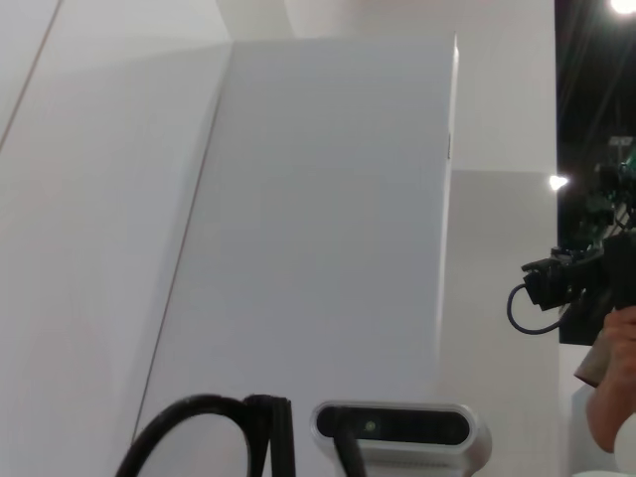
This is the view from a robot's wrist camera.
Ranking the point at (x=393, y=128) and the point at (x=468, y=239) by distance from the camera, which comes out farther?
Options: the point at (x=468, y=239) | the point at (x=393, y=128)
Answer: the point at (x=468, y=239)
How much greater is the camera distance to the point at (x=543, y=399) than to the point at (x=340, y=61)?
Options: 13.8 centimetres | 54.6 centimetres | 21.9 centimetres | 34.6 centimetres
Answer: 54.6 centimetres
Which of the point at (x=66, y=56) and the point at (x=372, y=121) is at the front, depth-wise?
Options: the point at (x=66, y=56) | the point at (x=372, y=121)
Answer: the point at (x=66, y=56)
The point at (x=66, y=56) to the point at (x=137, y=302), how far?
Options: 7.2 centimetres | 14.8 centimetres | 30.6 centimetres
Answer: 30.6 centimetres
how far is the point at (x=543, y=399) from the point at (x=372, y=121) in real life
Options: 95.8 centimetres | 53.1 centimetres
Answer: 95.8 centimetres
Estimate, in the real 3D scene, the distance from the point at (x=468, y=239) to the point at (x=393, y=128).
Options: 151.7 centimetres | 28.9 centimetres | 50.2 centimetres | 87.3 centimetres
Answer: 87.3 centimetres
What's the camera depth reading for the point at (x=137, y=302)?
Options: 76.5 centimetres | 147.0 centimetres
Answer: 76.5 centimetres
